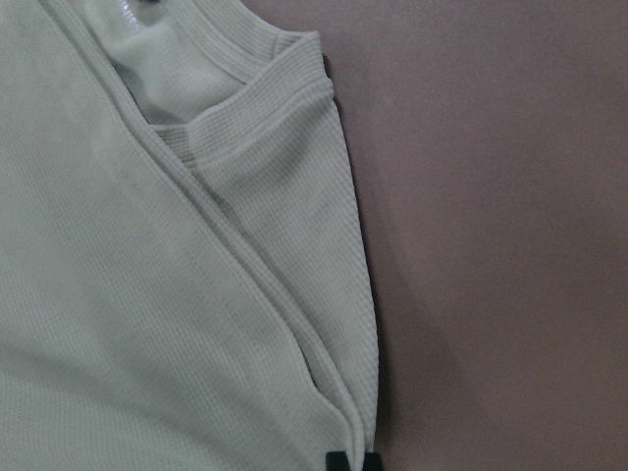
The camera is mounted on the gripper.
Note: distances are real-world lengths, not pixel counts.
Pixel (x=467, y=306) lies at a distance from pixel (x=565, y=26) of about 10 centimetres.
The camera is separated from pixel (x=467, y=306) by 16 centimetres.
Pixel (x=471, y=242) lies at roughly 16 centimetres from the camera.
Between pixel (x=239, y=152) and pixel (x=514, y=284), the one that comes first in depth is pixel (x=514, y=284).
